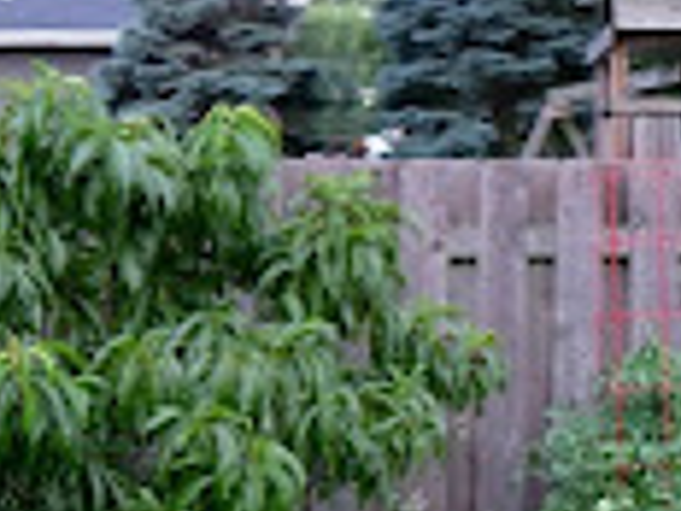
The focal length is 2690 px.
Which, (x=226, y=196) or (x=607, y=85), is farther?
(x=607, y=85)

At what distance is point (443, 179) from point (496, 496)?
754 mm

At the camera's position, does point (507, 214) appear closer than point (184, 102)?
Yes

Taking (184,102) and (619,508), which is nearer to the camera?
(619,508)

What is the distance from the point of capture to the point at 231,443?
4.28m

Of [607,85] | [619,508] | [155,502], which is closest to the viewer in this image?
[155,502]

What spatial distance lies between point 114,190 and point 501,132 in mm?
16185

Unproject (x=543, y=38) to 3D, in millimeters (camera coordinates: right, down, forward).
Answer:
(1519, -1629, 20241)

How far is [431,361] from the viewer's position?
4.89 meters

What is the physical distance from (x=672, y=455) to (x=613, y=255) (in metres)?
0.66

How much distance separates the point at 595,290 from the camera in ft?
20.8

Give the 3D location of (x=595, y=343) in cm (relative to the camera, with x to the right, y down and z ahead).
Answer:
(60, 21, 634)

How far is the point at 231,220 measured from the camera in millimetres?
4610

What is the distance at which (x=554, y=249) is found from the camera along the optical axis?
6302 mm

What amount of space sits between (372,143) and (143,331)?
1698 cm

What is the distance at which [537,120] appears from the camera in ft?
64.1

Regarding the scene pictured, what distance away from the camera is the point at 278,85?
1938cm

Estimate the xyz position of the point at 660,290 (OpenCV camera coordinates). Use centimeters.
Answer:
(76, 8, 637)

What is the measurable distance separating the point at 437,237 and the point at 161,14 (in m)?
13.8

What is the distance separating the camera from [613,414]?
6.11m

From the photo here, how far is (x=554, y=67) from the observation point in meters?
20.0

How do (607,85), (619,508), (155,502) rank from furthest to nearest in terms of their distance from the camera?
(607,85) > (619,508) > (155,502)

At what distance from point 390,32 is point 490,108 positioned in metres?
0.96
